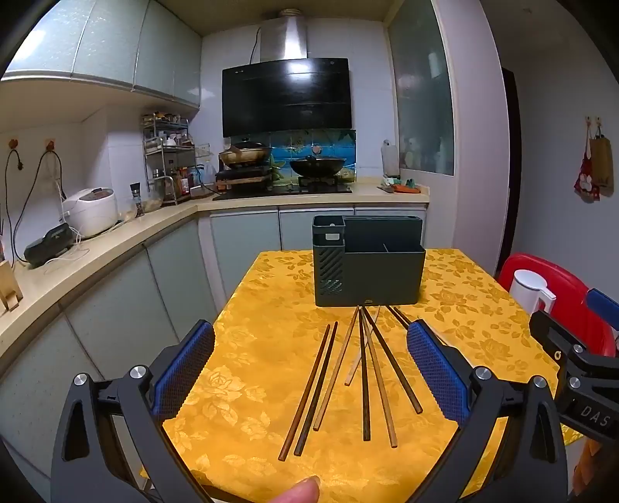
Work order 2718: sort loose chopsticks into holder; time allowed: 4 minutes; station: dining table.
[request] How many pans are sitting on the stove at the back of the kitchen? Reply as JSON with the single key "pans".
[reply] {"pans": 2}
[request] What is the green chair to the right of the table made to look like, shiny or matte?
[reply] The chair is red, not green.
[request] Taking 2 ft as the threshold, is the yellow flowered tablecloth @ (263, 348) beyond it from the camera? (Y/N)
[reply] N
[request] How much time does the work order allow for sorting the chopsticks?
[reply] The work order allows 4 minutes.
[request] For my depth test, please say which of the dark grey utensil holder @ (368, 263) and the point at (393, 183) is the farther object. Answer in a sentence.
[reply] Between the dark grey utensil holder @ (368, 263) and the point at (393, 183), the greater distance from the camera belongs to the point at (393, 183).
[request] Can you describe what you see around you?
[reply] I'm in a kitchen, facing a table covered with a yellow flowered cloth, where chopsticks lie spread out in front of a dark divided holder. Behind it, a counter with pale cabinets runs along the left and back walls, with cookware on the stove under a range hood. My gripper fingers with blue pads are at the lower edges of the view.
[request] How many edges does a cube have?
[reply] Twelve edges.
